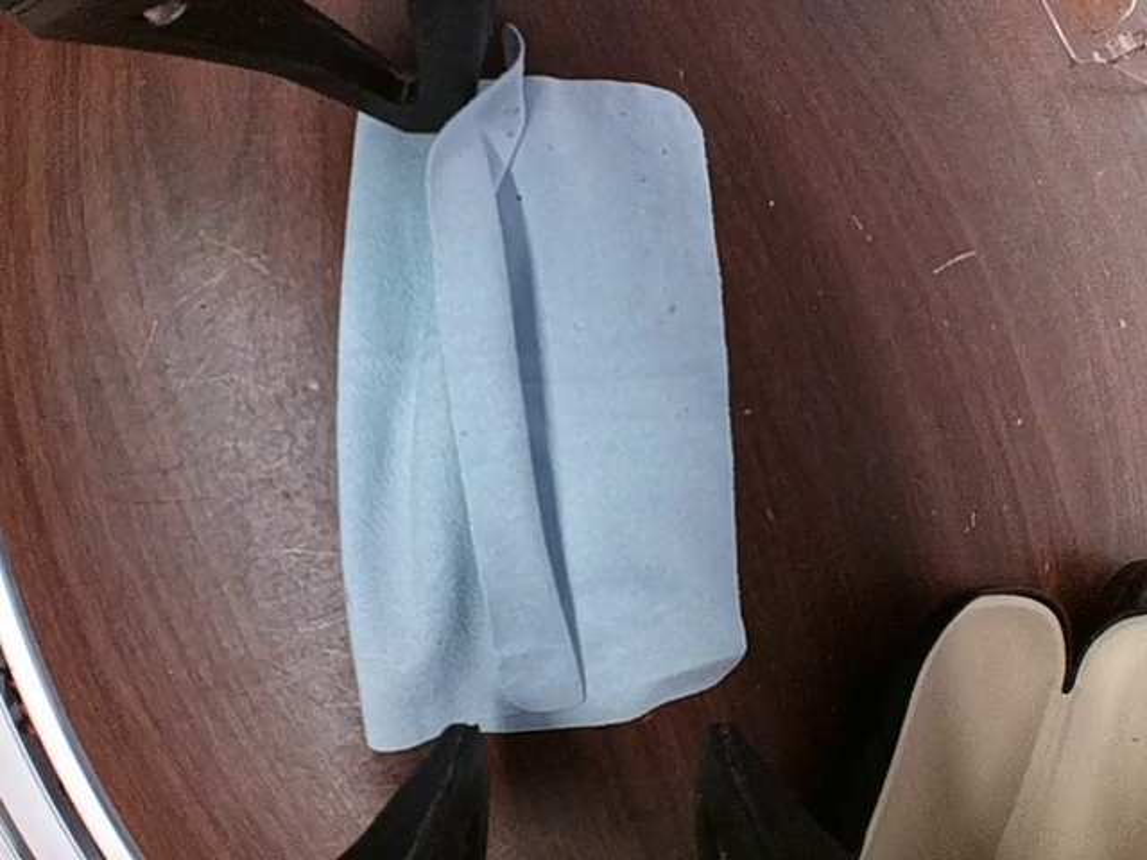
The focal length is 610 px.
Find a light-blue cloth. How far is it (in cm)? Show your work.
Pixel: (534, 452)
Edges: (340, 397), (726, 372)
Size in the image = √((726 - 340)² + (397 - 372)²) = 387 px
Actual size ≈ 7.5 cm
Distance = focal length · actual size / size in the image = 610 · 7.5 / 387 = 11.8 cm
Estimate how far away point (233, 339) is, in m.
0.106
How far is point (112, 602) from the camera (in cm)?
9.8
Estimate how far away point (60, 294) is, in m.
0.099
